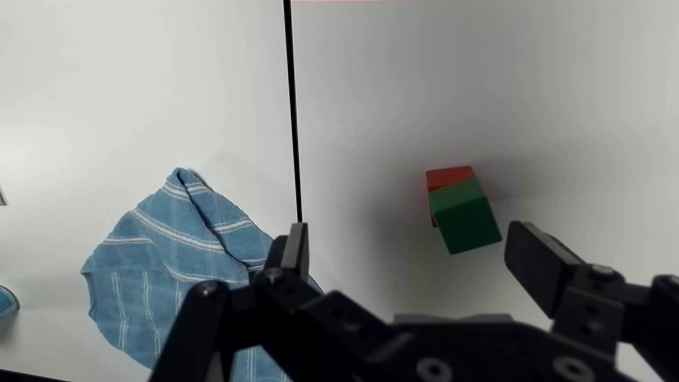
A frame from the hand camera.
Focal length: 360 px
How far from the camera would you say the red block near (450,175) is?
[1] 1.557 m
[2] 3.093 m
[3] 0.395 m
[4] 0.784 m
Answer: 3
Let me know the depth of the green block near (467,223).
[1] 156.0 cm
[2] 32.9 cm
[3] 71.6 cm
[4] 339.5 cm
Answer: 2
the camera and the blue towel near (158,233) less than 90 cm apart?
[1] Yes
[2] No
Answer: 1
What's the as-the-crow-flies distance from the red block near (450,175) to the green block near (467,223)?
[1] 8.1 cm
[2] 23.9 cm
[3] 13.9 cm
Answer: 1
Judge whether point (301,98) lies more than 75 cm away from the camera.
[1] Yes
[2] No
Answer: 2
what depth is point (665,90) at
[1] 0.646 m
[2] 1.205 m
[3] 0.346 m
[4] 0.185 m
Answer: 3
